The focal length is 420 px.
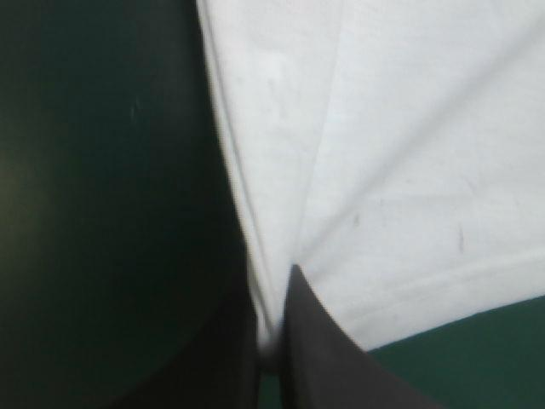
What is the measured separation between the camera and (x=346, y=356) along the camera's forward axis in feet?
0.241

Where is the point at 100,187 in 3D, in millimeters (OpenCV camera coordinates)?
(-58, 1, 146)

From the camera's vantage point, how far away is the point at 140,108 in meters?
0.146

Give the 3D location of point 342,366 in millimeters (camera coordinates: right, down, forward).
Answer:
(12, 30, 70)

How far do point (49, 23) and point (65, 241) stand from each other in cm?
7.2

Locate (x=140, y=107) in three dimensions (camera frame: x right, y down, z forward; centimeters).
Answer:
(-4.4, -2.6, 14.6)

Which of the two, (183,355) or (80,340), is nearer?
(183,355)

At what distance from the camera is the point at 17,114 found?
0.139m

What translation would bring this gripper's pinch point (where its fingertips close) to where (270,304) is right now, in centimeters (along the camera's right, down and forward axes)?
(-0.1, -0.2, -1.7)

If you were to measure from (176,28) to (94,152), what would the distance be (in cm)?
5.1

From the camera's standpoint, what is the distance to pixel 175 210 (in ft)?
0.498

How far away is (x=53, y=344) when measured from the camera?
5.83 inches

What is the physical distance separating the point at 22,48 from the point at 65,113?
0.93 inches

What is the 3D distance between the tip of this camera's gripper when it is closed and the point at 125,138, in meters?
0.074

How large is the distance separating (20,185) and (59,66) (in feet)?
0.136

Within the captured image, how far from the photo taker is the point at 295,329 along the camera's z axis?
0.273 feet

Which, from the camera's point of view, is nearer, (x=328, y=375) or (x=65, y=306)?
(x=328, y=375)

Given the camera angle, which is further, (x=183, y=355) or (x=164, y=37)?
(x=164, y=37)

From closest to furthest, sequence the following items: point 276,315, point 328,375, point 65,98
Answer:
point 328,375 → point 276,315 → point 65,98

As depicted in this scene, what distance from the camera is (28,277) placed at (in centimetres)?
14.4

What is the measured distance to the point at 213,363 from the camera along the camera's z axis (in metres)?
0.071

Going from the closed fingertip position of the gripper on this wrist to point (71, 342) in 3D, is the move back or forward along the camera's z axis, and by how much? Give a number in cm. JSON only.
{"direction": "forward", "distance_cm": 2.9}

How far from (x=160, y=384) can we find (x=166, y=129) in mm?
99

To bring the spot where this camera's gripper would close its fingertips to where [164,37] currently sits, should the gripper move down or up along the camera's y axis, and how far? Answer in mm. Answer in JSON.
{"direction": "up", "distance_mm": 82}

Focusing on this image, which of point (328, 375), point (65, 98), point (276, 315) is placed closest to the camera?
point (328, 375)

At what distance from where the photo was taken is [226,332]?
8.1 centimetres

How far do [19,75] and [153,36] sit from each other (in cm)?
4.5
